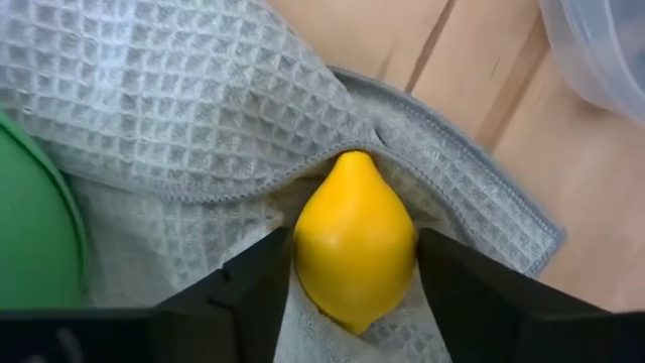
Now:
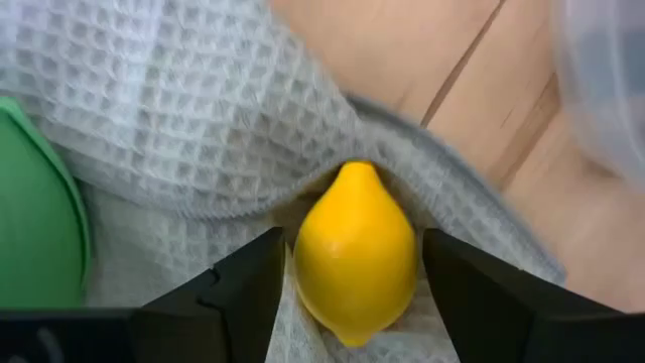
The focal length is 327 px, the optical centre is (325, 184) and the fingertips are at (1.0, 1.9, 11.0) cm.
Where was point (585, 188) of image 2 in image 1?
[579, 129]
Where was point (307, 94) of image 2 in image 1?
[295, 69]
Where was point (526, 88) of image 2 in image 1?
[512, 33]
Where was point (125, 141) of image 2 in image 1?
[110, 128]
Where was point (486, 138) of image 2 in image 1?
[476, 91]
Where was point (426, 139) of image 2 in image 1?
[420, 110]
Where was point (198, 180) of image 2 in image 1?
[192, 164]
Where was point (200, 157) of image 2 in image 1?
[192, 140]
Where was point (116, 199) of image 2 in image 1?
[106, 188]
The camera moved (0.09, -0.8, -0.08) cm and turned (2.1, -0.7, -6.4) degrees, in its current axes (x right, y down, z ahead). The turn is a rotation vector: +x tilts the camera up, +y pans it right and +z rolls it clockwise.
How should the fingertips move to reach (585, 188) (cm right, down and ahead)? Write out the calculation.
Same point in image 1: (579, 129)
Lens distortion: small
Without the rotation = (579, 129) rotated by (-2.1, 0.7, 6.4) degrees = (588, 170)
Shift in y = 170 - 188 = -18 px
Pixels from centre = 170 - 184 = -14 px
Depth = (focal length · move down - pixels from centre · move ahead) / shift = (327 · (-0.8) - (-14) · (-0.08)) / (-18) = (-261.6 - 1.12) / (-18) = -262.72 / (-18) = 14.6 cm
Right of the camera = (x - centre x) · depth / focal length = (585 - 325) · 14.6 / 327 = 11.6 cm
Down from the camera = (y - centre y) · depth / focal length = (188 - 184) · 14.6 / 327 = 0.2 cm
Offset = (right, down, depth) - fingertips = (11.6, 0.2, 14.6) - (1.0, 1.9, 11.0) = (10.6, -1.7, 3.6) cm
If I closed now, would that point be between the fingertips? no
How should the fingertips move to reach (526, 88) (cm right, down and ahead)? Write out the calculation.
Same point in image 1: (512, 33)
Lens distortion: small
Without the rotation = (512, 33) rotated by (-2.1, 0.7, 6.4) degrees = (529, 68)
Shift in y = 68 - 88 = -20 px
Pixels from centre = 68 - 184 = -116 px
Depth = (focal length · move down - pixels from centre · move ahead) / shift = (327 · (-0.8) - (-116) · (-0.08)) / (-20) = (-261.6 - 9.28) / (-20) = -270.88 / (-20) = 13.5 cm
Right of the camera = (x - centre x) · depth / focal length = (526 - 325) · 13.5 / 327 = 8.3 cm
Down from the camera = (y - centre y) · depth / focal length = (88 - 184) · 13.5 / 327 = -4.0 cm
Offset = (right, down, depth) - fingertips = (8.3, -4.0, 13.5) - (1.0, 1.9, 11.0) = (7.3, -5.9, 2.5) cm
If I closed now, would that point be between the fingertips? no
